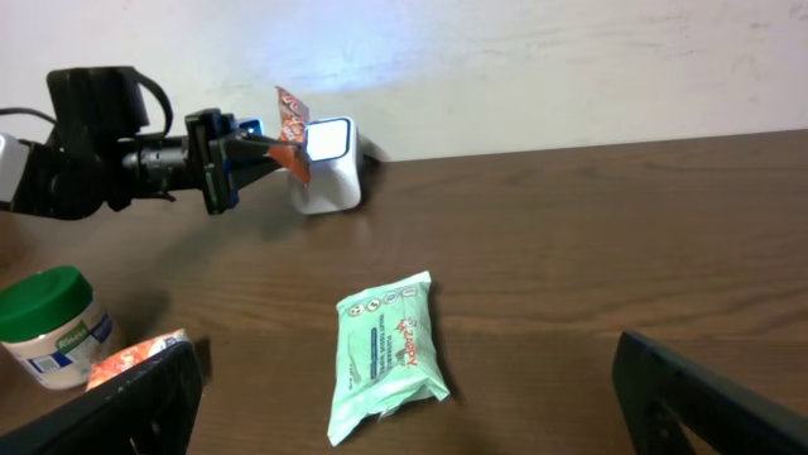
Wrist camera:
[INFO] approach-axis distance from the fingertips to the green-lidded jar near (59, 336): 17.7 cm
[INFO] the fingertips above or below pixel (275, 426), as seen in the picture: Above
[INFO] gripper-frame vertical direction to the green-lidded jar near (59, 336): Down
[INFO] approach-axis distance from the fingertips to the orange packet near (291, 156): 33.3 cm
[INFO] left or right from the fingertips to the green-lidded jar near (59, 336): Left
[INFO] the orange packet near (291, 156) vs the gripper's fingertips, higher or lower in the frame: Higher
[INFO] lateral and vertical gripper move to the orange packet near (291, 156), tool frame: Left by 11.3 cm / down by 3.7 cm
